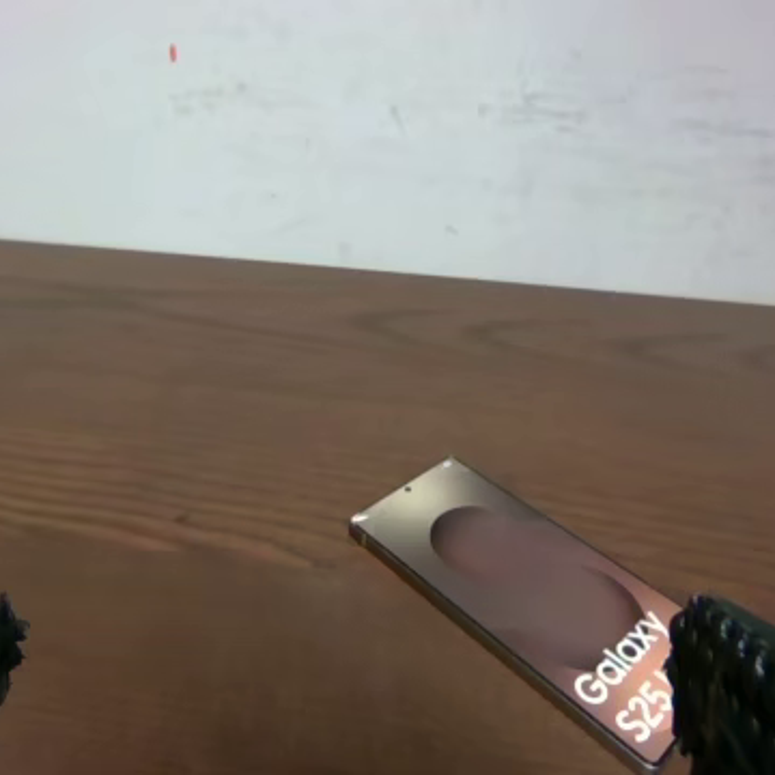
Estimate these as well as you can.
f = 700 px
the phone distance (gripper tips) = 22.9 cm
